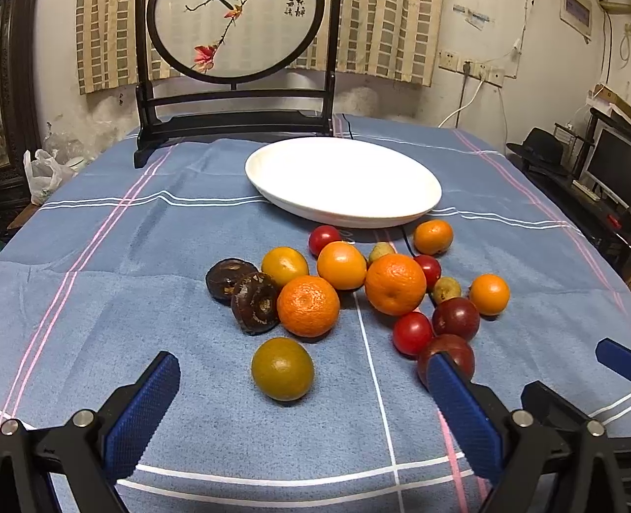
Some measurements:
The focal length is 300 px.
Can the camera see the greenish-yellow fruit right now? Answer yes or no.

Yes.

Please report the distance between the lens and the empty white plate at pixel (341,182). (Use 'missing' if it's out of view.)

16.1 inches from the camera.

